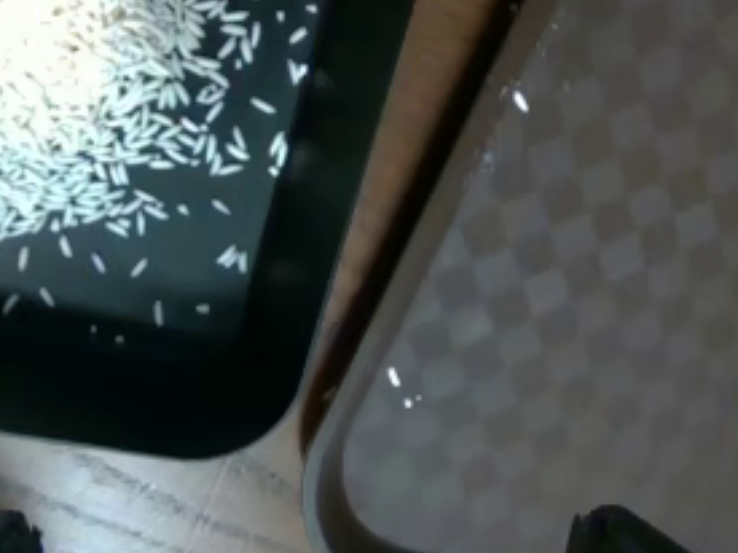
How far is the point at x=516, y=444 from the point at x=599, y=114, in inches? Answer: 4.1 in
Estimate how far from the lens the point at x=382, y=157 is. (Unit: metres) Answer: 0.238 m
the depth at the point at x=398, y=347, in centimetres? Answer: 25.6 cm
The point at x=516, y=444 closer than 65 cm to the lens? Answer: yes
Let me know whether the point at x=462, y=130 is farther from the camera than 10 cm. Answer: yes
